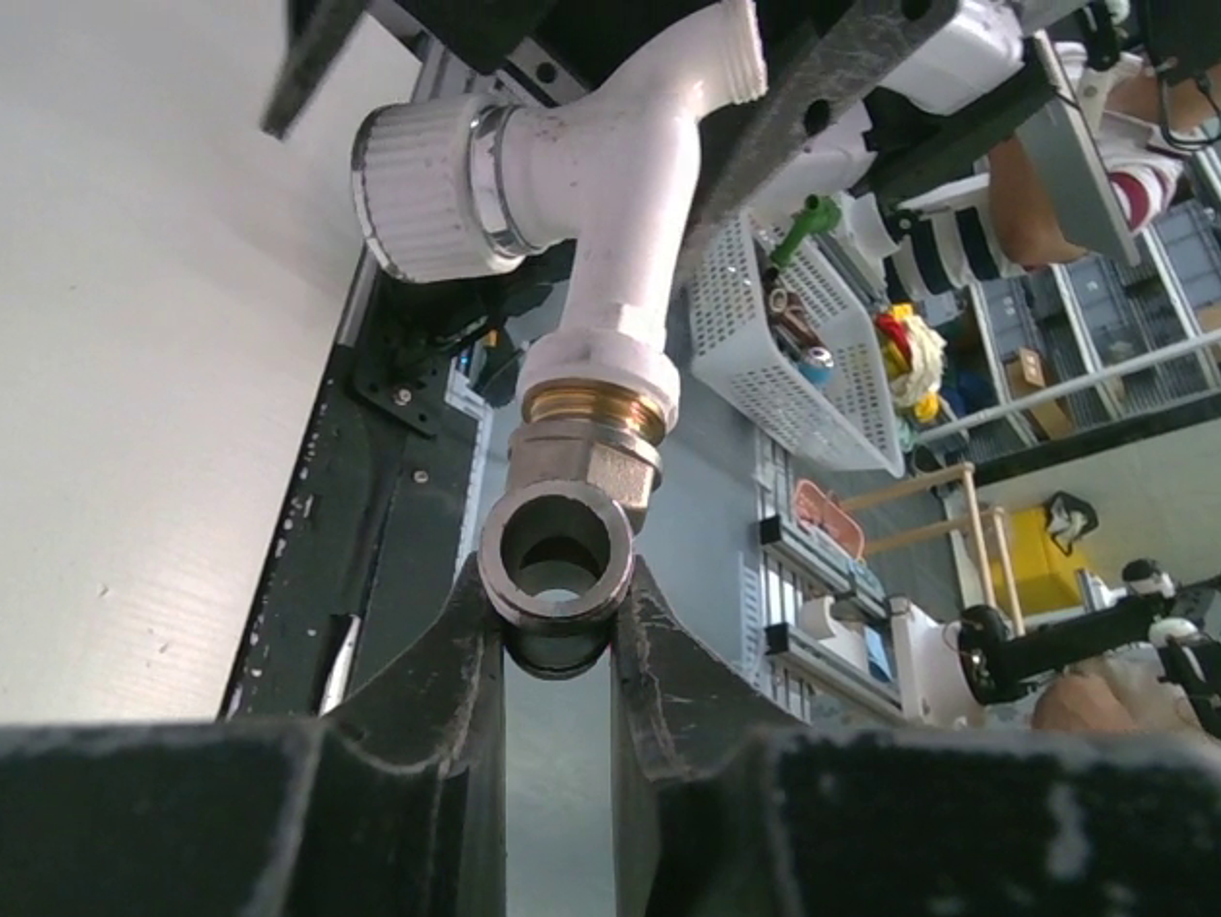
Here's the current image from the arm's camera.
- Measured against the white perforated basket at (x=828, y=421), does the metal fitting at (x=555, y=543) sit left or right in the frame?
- left
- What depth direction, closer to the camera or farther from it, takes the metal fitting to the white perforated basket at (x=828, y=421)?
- farther
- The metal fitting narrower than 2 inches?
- yep
